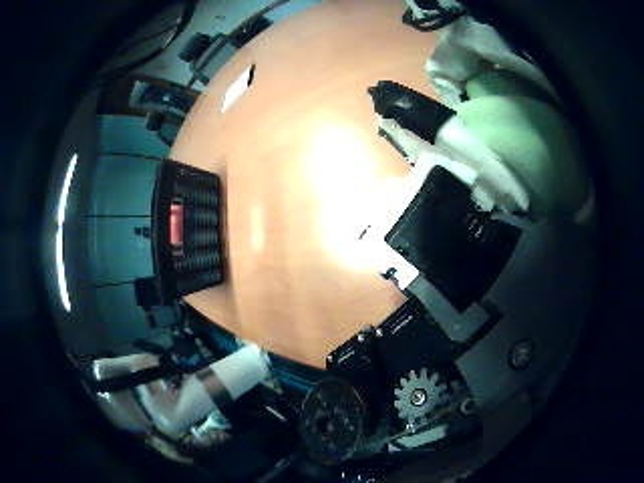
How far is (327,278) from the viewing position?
0.572 ft

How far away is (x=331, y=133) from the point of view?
162mm

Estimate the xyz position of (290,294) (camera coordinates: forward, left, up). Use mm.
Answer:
(203, 41, -82)

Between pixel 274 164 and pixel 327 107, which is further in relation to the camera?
pixel 274 164

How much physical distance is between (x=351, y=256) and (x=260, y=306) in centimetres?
18.8

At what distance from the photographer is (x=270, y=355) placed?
0.928 ft

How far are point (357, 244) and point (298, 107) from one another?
0.722 ft

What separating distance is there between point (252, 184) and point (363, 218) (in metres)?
0.192

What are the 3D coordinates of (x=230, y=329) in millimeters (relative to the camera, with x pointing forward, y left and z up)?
(313, 230, -238)

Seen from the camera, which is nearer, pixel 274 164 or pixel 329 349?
pixel 329 349

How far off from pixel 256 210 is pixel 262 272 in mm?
101

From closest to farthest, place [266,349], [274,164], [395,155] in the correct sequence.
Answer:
[395,155], [274,164], [266,349]

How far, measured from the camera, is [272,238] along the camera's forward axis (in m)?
0.214

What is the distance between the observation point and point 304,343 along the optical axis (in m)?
0.196

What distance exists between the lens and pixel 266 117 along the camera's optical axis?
0.715 feet

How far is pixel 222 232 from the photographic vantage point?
0.289 meters

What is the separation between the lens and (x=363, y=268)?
153mm

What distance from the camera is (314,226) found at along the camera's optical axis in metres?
0.179

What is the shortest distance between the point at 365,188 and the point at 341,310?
0.142 m

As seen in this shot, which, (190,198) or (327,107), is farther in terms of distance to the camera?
(190,198)

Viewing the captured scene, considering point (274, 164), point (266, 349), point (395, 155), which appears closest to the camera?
point (395, 155)

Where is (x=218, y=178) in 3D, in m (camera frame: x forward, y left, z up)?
(0.291, 0.233, 0.135)
